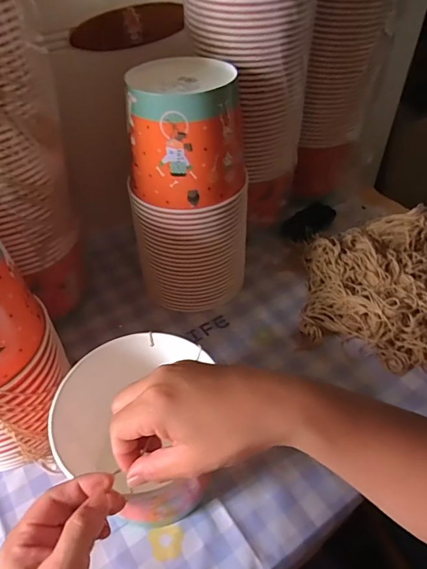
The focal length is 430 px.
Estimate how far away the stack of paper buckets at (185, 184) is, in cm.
58.9
